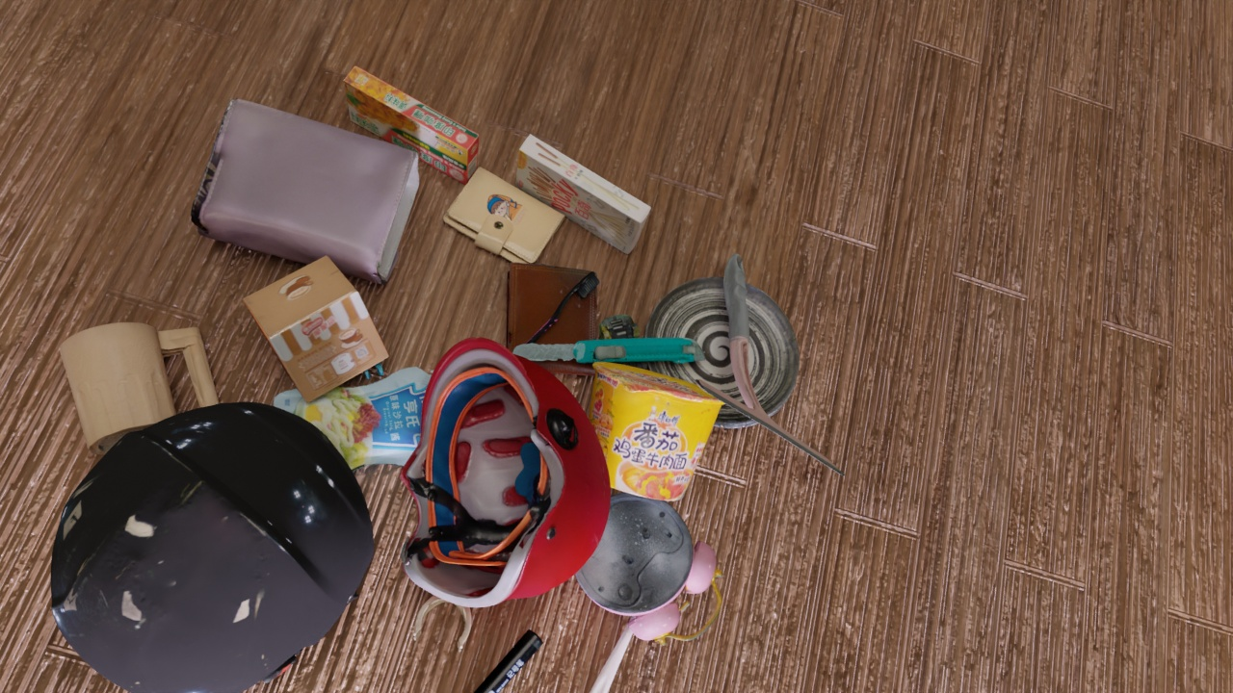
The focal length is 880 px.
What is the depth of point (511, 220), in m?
0.986
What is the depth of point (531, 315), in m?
0.949
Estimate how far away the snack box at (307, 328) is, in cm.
87.2
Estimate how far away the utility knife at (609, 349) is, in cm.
93.0
